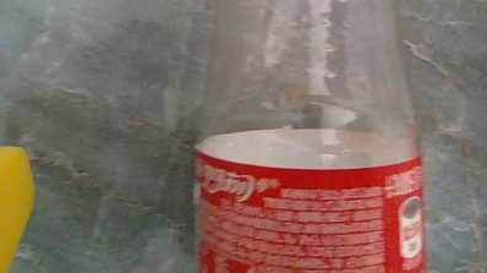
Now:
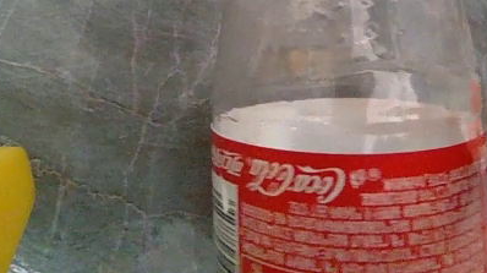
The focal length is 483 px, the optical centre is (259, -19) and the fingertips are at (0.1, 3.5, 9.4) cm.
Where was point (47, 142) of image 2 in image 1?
[93, 158]
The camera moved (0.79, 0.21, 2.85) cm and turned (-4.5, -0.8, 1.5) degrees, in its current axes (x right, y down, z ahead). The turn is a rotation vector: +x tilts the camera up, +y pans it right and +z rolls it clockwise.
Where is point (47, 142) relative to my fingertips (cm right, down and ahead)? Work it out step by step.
In image 1: (93, 158)
Lens distortion: small
With the camera's turn undone = (93, 158) rotated by (4.5, 0.8, -1.5) degrees = (109, 119)
Shift in x = 109 - 47 = 62 px
Pixels from centre = 109 - 259 = -150 px
Depth = (focal length × move right - pixels from centre × move ahead) / shift = (483 × 0.79 - (-150) × 2.85) / 62 = (381.57 - (-427.5)) / 62 = 809.07 / 62 = 13.0 cm
Right of the camera = (x - centre x) × depth / focal length = (47 - 259) × 13.0 / 483 = -5.7 cm
Down from the camera = (y - centre y) × depth / focal length = (142 - (-19)) × 13.0 / 483 = 4.3 cm
Offset = (right, down, depth) - fingertips = (-5.7, 4.3, 13.0) - (0.1, 3.5, 9.4) = (-5.8, 0.8, 3.6) cm
Between the fingers? no
